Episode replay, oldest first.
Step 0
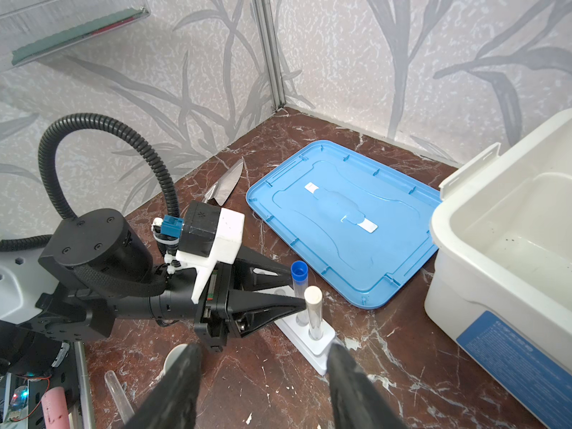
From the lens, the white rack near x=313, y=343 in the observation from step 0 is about 29.4cm away.
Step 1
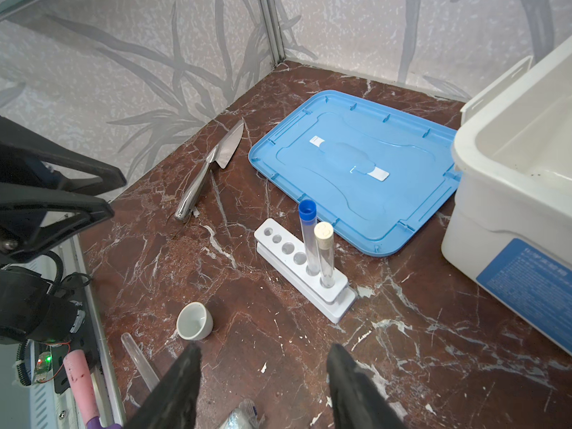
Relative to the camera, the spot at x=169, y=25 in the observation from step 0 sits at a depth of 53.8cm.
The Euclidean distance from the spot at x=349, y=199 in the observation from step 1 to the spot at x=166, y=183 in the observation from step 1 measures 41.1cm.
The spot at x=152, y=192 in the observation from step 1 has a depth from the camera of 53.9cm.
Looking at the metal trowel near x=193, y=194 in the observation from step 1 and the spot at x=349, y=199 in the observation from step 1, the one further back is the metal trowel near x=193, y=194 in the observation from step 1.
